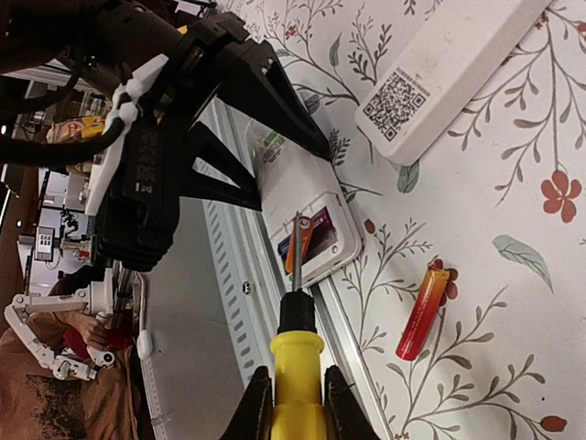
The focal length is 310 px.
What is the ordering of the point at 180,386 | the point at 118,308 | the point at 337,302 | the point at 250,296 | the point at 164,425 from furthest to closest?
the point at 118,308, the point at 164,425, the point at 180,386, the point at 250,296, the point at 337,302

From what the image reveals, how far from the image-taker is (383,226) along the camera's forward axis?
6.01 inches

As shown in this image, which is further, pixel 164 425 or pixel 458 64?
pixel 164 425

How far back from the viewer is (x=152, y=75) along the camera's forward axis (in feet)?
0.395

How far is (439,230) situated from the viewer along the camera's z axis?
0.419 feet

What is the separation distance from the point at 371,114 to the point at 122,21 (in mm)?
138

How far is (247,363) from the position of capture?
0.230m

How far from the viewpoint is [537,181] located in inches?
3.73

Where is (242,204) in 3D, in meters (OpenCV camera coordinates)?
(-0.034, -0.009, 0.203)

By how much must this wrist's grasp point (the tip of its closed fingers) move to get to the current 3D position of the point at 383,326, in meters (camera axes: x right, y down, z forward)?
(0.043, 0.001, 0.051)

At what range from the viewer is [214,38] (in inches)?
4.76

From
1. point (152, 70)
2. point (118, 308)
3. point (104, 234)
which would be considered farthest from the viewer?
point (118, 308)

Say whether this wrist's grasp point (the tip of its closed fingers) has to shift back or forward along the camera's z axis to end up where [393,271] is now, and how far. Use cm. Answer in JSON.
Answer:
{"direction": "forward", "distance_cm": 5.1}

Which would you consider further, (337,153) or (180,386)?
(180,386)

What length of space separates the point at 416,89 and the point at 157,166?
0.109m

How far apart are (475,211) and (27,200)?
393.4 cm

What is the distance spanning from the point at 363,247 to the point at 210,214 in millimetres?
197

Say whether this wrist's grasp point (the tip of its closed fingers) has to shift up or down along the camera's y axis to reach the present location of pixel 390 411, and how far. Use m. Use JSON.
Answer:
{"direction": "down", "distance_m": 0.044}

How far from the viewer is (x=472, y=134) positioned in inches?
4.65

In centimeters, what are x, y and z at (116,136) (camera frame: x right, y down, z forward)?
(-5.8, -2.7, 8.9)

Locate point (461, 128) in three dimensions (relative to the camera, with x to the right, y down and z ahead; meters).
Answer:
(0.075, -0.040, 0.123)

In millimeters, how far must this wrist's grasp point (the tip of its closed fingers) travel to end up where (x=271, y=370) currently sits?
125

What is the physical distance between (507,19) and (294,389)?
15.2 centimetres

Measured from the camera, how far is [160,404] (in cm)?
42.6

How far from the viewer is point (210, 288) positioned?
296 mm

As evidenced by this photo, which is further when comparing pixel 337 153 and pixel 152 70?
pixel 337 153

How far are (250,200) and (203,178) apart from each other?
3.5 cm
